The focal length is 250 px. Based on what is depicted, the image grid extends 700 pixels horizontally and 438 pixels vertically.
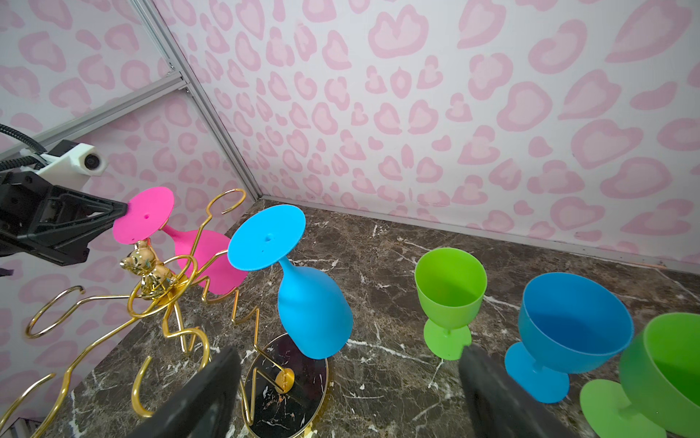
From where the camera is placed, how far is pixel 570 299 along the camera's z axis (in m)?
0.28

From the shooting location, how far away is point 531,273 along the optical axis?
17.61 inches

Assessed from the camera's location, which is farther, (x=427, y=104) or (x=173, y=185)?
(x=173, y=185)

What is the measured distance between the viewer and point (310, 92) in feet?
1.80

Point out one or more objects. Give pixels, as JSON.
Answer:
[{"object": "blue goblet", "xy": [568, 341]}]

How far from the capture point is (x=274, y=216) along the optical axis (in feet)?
0.80

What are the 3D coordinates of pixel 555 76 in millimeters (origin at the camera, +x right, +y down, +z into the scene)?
(292, -189, 343)

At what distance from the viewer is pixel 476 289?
0.32 meters

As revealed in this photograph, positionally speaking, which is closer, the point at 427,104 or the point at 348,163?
the point at 427,104

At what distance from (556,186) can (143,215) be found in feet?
2.07

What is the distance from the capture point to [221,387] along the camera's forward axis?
83mm

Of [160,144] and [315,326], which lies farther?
[160,144]

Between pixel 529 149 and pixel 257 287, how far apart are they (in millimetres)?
620

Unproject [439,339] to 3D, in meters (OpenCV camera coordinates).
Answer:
(0.152, 0.187, 0.409)

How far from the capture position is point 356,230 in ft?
2.12

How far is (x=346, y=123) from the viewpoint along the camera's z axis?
556mm

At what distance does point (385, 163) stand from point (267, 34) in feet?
1.16

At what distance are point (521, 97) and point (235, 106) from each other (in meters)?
0.67
